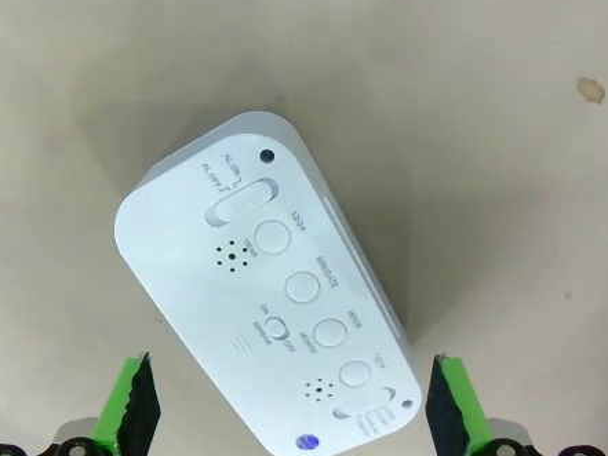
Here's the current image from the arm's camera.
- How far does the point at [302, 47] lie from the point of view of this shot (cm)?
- ~18.6 cm
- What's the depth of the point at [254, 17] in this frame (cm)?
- ~18.2 cm
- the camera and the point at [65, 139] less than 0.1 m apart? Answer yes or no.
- no
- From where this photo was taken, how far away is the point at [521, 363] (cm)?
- ~23.9 cm
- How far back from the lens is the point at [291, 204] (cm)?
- ~15.8 cm
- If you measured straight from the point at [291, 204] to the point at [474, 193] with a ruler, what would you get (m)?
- ~0.092 m
